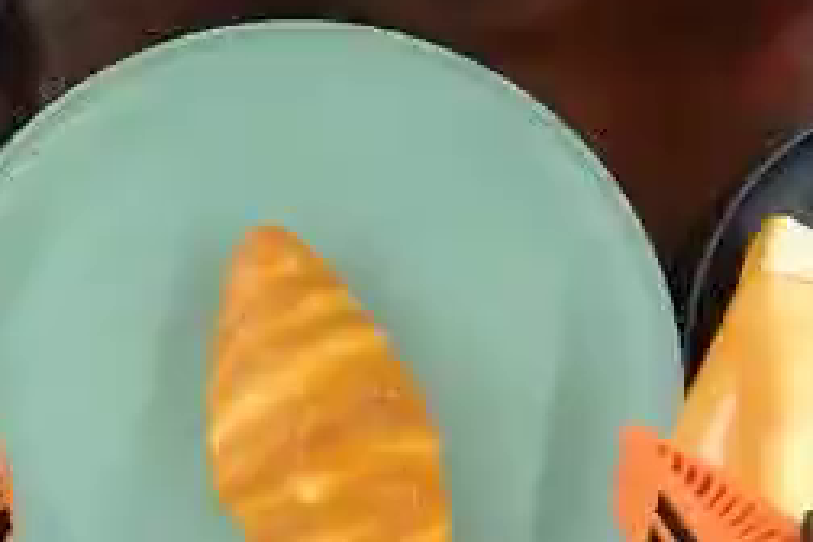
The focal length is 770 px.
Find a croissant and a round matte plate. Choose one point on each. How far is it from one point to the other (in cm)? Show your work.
Croissant: pixel (330, 475), depth ≈ 21.3 cm
Round matte plate: pixel (472, 224), depth ≈ 27.8 cm
Difference across the image ≈ 9.1 cm
Depth difference = 27.8 - 21.3 = 6.5 cm
Distance = √(difference across the image² + depth difference²) = √(9.1² + 6.5²) = 11.2 cm
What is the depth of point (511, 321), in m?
0.27
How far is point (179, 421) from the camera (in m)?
0.26
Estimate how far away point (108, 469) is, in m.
0.25
